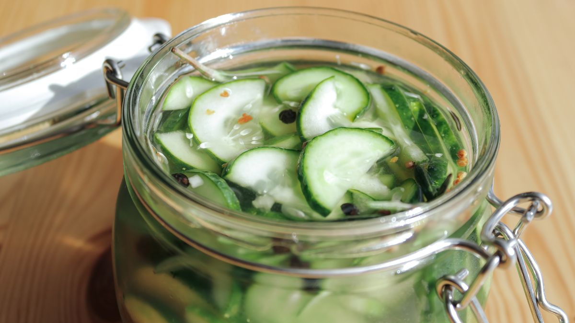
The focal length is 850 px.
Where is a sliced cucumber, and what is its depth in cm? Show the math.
Pixel: (338, 163)
Edge pixels: (304, 193), (378, 133)
Apparent size = √((378 - 304)² + (193 - 133)²) = 95 px
Physical size ≈ 2.7 cm
Distance = focal length · physical size / apparent size = 850 · 2.7 / 95 = 24.2 cm
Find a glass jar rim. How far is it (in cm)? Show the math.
Pixel: (312, 227)
Edge pixels: (122, 118), (493, 158)
Apparent size = √((493 - 122)² + (158 - 118)²) = 373 px
Physical size ≈ 9.8 cm
Distance = focal length · physical size / apparent size = 850 · 9.8 / 373 = 22.3 cm
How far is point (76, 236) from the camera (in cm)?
32.4
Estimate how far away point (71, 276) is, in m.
0.306
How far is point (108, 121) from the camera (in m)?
0.314
